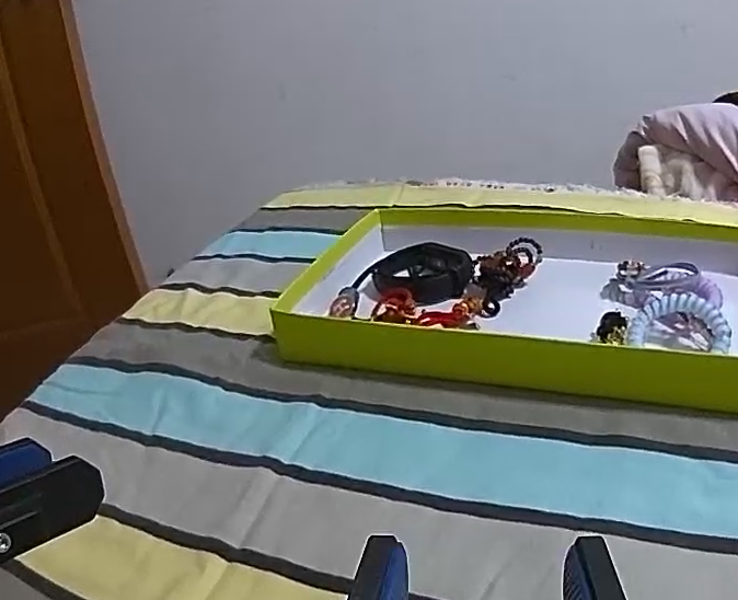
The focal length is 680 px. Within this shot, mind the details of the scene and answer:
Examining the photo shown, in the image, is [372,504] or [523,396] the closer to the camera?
[372,504]

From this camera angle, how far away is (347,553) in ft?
0.847

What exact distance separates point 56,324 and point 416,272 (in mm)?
1018

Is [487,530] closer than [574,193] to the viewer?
Yes

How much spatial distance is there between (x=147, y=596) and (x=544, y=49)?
1.353 metres

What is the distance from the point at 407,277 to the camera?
0.413 m

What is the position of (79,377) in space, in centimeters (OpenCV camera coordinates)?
(-19.7, 4.6, 42.3)

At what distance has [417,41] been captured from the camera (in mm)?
1332

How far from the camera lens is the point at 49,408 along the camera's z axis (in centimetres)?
39.7

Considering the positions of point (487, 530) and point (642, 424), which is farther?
point (642, 424)

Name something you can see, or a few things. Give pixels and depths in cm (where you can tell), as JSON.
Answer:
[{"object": "black band", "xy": [419, 272]}, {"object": "striped cloth", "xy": [595, 509], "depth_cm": 25.1}, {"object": "shallow lime-green box", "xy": [541, 372], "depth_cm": 31.6}]

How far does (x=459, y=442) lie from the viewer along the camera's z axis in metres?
0.304

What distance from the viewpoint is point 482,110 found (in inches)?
55.26

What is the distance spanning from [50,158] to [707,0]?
54.05 inches

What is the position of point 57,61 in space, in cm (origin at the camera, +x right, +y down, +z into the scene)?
(-52.5, -40.3, 98.8)

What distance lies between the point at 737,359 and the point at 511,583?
14.3 cm

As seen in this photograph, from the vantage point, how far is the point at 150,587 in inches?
10.14

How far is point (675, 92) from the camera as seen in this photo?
4.523 ft
